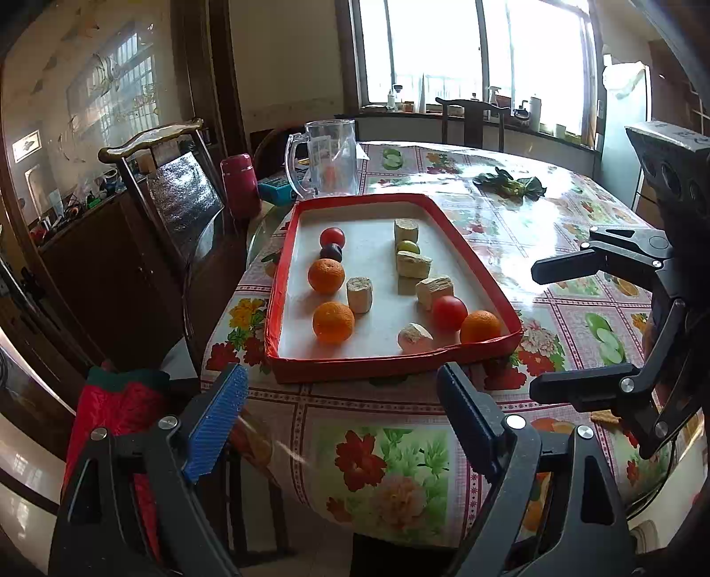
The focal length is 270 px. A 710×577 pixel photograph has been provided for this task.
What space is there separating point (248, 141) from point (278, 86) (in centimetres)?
47.1

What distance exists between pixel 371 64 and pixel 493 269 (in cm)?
188.5

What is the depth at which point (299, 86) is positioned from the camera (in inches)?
57.18

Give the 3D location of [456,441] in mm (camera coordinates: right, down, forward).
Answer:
(79, 103, 154)

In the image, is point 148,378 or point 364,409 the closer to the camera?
point 364,409

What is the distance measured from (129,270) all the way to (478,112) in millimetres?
1992

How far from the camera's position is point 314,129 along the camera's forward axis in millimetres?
366

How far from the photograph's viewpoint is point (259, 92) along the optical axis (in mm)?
1463

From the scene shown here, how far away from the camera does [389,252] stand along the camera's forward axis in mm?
336

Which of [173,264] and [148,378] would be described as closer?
[148,378]

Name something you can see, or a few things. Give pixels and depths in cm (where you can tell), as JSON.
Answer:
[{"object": "green fruit", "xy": [408, 247], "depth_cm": 30.3}, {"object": "red-rimmed tray", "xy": [288, 249], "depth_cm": 31.9}, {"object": "teal box", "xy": [275, 189], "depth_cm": 47.5}, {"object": "red flask", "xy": [239, 187], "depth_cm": 50.4}, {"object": "clear glass pitcher", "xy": [326, 158]}, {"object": "wooden chair", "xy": [177, 187], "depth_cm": 60.3}]

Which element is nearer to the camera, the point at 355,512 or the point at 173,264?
the point at 355,512

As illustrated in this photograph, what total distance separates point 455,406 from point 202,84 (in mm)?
1885

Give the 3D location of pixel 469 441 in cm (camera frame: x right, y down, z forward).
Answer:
(4.3, 5.1, 7.5)

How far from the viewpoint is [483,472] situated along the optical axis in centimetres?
6.1

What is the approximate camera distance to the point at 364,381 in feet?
0.667

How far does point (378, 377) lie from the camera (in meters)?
0.204

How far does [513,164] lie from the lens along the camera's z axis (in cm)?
56.0
